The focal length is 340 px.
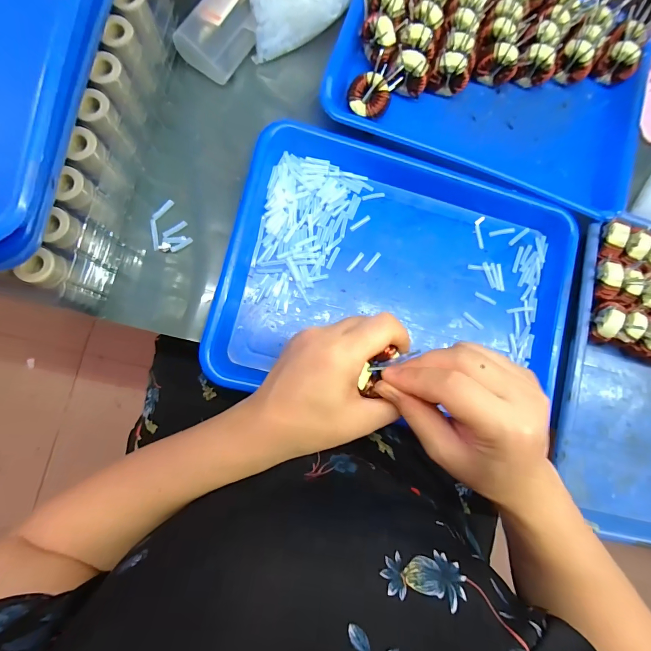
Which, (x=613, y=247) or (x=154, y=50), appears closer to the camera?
(x=154, y=50)

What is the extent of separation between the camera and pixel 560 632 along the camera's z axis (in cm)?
19.4

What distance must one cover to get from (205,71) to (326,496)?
38.9 centimetres

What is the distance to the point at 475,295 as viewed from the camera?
0.355 metres

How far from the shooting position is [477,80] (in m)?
0.372

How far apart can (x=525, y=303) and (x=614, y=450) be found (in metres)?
0.181

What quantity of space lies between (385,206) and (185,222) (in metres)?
0.195

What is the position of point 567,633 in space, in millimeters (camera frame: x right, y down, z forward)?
(138, 175, 194)

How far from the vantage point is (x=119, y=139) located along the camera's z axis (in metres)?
0.283

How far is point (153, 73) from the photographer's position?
30.6 cm

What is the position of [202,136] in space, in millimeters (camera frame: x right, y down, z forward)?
(-122, -186, 335)

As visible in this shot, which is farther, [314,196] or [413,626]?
[314,196]

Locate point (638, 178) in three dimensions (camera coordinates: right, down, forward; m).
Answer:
(0.375, -0.175, 0.407)

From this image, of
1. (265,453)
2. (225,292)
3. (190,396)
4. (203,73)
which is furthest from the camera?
(190,396)

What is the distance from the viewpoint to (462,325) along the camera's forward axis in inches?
13.85

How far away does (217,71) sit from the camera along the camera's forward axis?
320mm

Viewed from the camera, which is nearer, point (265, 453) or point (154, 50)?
point (265, 453)

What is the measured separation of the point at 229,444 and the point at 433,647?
0.520 feet

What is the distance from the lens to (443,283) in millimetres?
350

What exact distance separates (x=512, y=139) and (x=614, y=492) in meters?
0.393

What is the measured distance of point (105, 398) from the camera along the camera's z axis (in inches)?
40.67

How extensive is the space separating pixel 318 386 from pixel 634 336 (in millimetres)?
336

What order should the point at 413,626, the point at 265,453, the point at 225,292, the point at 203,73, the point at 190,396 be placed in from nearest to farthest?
1. the point at 413,626
2. the point at 265,453
3. the point at 225,292
4. the point at 203,73
5. the point at 190,396
